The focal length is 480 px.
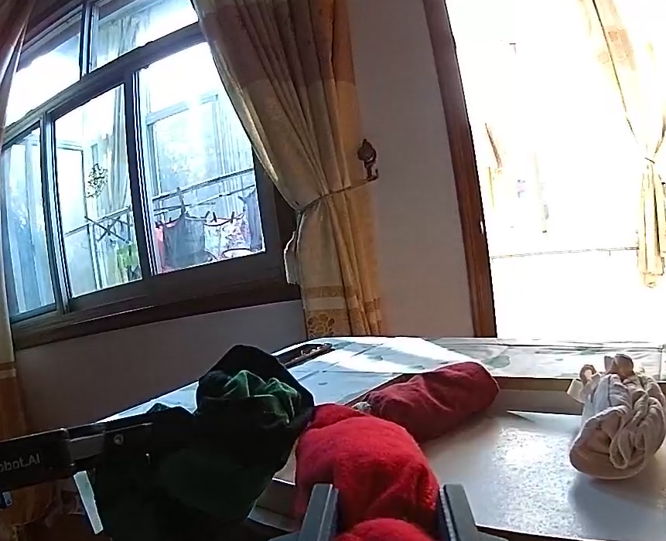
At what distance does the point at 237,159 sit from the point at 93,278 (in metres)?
0.834

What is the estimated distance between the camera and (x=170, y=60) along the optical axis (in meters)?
1.694

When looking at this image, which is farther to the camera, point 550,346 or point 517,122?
point 517,122

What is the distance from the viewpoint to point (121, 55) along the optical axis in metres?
1.761

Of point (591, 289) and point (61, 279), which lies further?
point (591, 289)

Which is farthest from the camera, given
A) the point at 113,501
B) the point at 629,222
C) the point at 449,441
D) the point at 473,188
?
the point at 629,222

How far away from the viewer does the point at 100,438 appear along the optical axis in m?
0.184

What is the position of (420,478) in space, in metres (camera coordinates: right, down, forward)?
(0.022, 0.053, 0.111)

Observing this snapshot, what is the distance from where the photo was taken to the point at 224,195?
1655mm

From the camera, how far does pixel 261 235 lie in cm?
160.9

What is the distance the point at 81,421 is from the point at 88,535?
19.85 inches

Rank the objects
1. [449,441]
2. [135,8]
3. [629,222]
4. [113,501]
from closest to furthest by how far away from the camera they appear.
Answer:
[113,501] < [449,441] < [135,8] < [629,222]

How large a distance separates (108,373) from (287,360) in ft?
3.868

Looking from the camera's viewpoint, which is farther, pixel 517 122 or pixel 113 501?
pixel 517 122

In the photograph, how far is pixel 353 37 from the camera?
4.531 feet

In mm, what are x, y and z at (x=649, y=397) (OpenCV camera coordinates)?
(219, 79, 268)

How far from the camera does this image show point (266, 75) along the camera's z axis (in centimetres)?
135.7

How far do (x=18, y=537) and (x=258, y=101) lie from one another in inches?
79.73

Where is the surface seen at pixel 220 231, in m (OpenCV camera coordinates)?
(-0.398, -0.148, 1.666)

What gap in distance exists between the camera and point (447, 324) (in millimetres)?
1372

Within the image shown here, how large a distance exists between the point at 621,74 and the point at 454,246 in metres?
2.210

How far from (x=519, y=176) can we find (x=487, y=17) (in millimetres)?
1108

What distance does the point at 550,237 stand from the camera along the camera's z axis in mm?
2740
